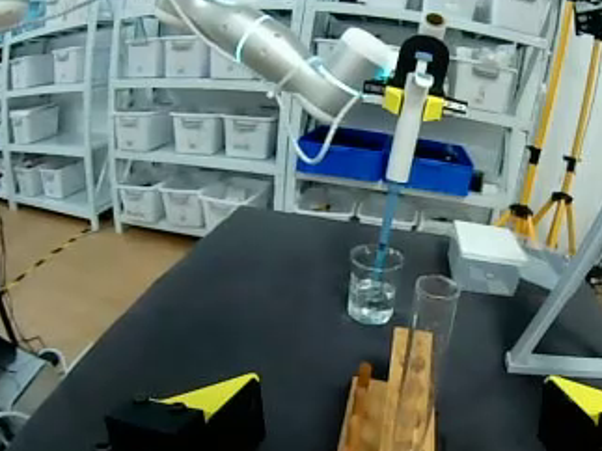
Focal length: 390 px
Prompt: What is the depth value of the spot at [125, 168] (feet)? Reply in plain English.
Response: Measured from the camera, the spot at [125, 168] is 8.0 ft away.

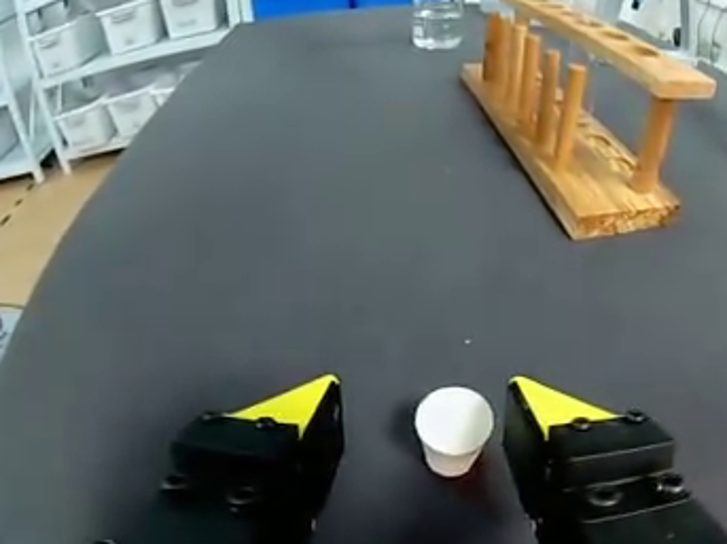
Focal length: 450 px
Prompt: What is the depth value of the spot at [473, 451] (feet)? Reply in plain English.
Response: Measured from the camera, the spot at [473, 451] is 0.4 ft away.

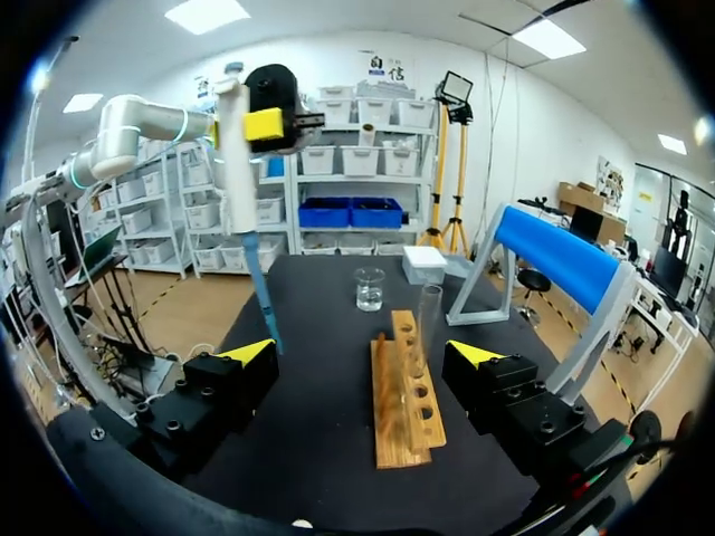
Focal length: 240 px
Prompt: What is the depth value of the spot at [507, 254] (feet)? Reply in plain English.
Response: Measured from the camera, the spot at [507, 254] is 1.4 ft away.

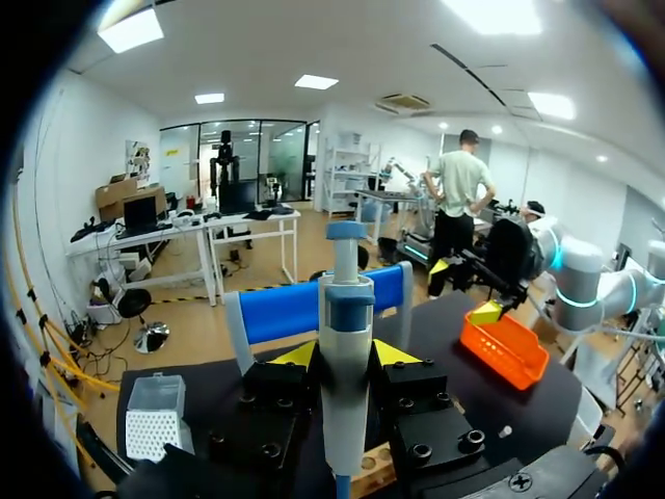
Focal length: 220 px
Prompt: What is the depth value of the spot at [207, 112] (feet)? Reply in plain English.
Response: Measured from the camera, the spot at [207, 112] is 12.2 ft away.

